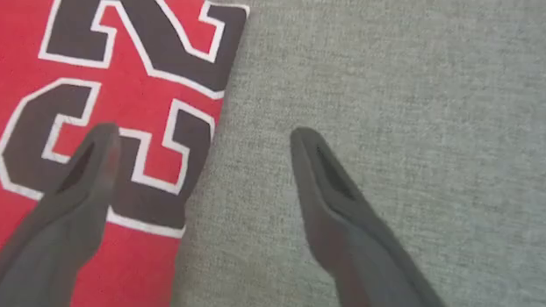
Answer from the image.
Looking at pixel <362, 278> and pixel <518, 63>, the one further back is pixel <518, 63>.
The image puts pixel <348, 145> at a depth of 0.160 m.
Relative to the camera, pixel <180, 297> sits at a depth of 0.163 m.
